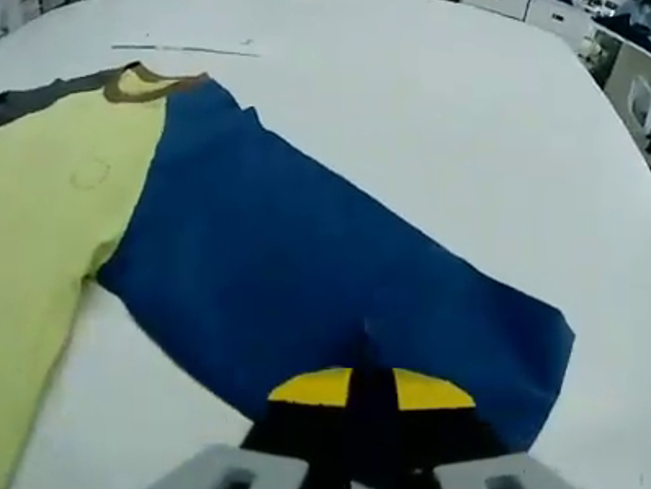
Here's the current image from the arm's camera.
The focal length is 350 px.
Distance from camera to the collar at 141,84: does it exceed 500 millimetres? Yes or no?
No
Please report the distance between the lens and the blue sleeve at 313,259. Answer in millimetres.
165
Estimate how far the collar at 141,84 lies from the blue sleeve at 313,259 in the physical scene. Answer in millimetres.
273
Is pixel 568,43 further back in the scene than pixel 426,183? Yes or no?
Yes
